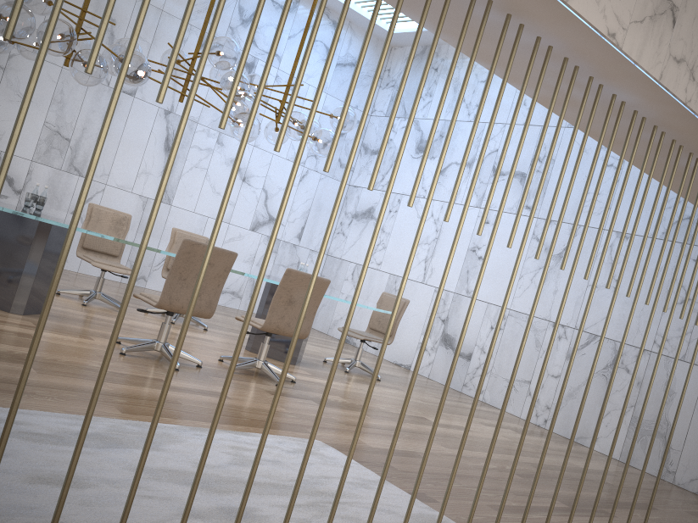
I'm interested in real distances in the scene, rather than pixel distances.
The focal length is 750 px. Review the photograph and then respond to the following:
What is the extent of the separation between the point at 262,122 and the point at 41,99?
128 inches

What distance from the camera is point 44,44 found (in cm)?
219

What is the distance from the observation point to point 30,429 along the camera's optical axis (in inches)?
136

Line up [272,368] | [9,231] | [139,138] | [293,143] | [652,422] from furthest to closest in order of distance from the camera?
[293,143] > [139,138] > [652,422] > [272,368] > [9,231]

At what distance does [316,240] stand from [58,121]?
14.9 feet

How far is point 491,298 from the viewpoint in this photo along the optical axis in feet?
32.9

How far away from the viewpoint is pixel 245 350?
7896mm

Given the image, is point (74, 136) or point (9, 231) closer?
point (9, 231)

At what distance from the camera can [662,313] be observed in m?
8.23

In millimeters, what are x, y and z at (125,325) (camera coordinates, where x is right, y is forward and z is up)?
(-2110, 7189, -601)

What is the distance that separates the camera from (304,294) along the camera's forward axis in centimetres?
652

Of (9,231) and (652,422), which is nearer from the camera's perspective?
(9,231)

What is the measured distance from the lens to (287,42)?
456 inches

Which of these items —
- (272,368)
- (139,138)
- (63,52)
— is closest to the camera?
(63,52)

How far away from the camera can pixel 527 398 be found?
926 centimetres

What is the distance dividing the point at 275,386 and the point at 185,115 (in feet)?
13.7

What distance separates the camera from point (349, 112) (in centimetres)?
767

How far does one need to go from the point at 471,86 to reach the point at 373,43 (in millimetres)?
2221

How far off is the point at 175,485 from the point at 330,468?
1.21 meters

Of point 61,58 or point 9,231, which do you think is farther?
point 61,58

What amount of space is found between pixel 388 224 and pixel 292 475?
815 cm

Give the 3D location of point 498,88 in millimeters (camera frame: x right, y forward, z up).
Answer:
(2166, 10815, 2510)

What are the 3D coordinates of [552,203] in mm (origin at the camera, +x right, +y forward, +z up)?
(1043, 3824, 295)
